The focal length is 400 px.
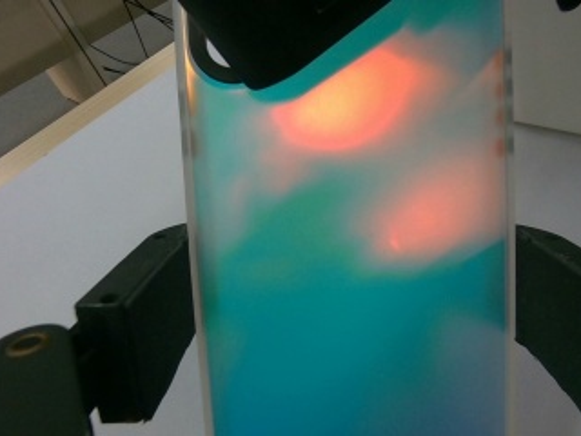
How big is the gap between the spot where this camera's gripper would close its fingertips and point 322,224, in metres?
0.037

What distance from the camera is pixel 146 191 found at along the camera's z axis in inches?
12.03

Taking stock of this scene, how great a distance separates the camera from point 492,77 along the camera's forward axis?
0.075 m

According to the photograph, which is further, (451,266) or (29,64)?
(29,64)

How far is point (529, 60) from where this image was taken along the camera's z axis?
0.216 m

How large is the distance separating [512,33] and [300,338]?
22.0 cm

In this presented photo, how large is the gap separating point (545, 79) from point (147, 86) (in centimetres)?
36.3

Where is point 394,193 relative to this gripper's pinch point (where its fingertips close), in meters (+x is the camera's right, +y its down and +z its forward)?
(0.003, -0.012, -0.037)

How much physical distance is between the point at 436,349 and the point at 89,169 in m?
0.336

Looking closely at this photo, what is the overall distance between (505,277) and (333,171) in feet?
0.137

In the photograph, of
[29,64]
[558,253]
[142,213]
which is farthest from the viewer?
[29,64]

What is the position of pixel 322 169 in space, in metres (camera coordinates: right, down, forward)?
(0.006, -0.009, 0.077)

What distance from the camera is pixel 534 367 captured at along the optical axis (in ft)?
0.536

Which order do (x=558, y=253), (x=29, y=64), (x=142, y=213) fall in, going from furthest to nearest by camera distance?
(x=29, y=64) > (x=142, y=213) > (x=558, y=253)

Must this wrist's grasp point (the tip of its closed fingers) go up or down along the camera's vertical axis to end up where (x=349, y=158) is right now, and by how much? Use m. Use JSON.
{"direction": "up", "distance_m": 0.019}

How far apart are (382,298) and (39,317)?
246 millimetres

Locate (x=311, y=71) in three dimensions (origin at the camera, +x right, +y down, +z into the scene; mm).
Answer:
(4, -28, 75)

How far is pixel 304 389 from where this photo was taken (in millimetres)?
81

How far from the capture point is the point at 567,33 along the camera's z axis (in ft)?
0.639

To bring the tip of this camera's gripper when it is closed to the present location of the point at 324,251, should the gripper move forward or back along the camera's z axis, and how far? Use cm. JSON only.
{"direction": "back", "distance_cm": 3.5}

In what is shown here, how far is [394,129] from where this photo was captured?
0.247ft

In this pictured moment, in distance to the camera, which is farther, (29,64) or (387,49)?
(29,64)

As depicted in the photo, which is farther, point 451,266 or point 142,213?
point 142,213

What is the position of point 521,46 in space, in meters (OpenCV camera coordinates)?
(0.131, -0.097, 0.213)

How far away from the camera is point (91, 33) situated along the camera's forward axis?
1.534m

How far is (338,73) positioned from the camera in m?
0.075
